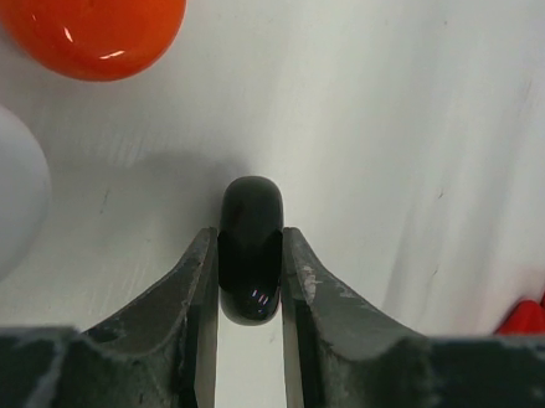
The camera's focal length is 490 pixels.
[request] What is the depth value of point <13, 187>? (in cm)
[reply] 12.0 centimeters
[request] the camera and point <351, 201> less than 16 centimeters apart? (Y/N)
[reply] N
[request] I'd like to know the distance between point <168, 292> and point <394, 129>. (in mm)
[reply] 189 millimeters
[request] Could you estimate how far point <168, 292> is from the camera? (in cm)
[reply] 9.6 centimeters
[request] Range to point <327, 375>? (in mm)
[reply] 61 millimeters
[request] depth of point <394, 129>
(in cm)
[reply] 25.5 centimeters
